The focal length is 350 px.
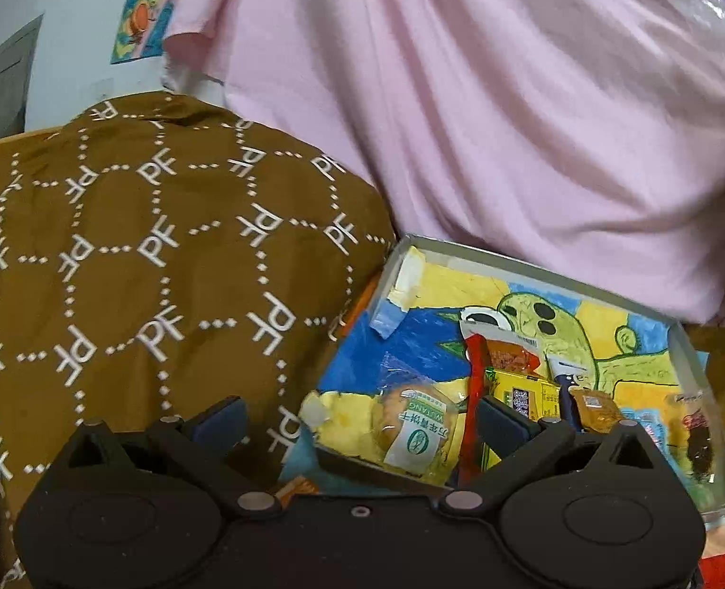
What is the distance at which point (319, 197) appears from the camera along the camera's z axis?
0.906 ft

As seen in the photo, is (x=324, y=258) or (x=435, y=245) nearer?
(x=324, y=258)

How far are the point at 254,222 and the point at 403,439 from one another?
171 mm

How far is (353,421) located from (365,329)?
7.5 cm

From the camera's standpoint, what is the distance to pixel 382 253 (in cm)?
31.1

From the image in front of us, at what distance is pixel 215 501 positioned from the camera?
0.190 ft

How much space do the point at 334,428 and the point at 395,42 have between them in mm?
382

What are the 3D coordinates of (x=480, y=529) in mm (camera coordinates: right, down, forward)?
(21, 42, 51)

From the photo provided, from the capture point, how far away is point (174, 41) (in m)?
0.339

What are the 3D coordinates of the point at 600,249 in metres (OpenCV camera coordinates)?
(0.269, -0.055, 0.335)

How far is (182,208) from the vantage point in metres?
0.230

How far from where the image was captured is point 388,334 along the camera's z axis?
266 mm

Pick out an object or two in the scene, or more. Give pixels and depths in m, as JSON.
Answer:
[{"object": "dark blue stick pack", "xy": [565, 390], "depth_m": 0.230}, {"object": "yellow packet", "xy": [523, 390], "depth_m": 0.211}, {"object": "red packet", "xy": [475, 366], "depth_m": 0.262}]

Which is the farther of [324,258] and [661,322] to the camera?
[661,322]

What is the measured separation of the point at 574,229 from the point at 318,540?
389 millimetres

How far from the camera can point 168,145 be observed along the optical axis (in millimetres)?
248

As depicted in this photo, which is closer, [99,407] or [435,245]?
[99,407]

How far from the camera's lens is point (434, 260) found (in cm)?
36.3
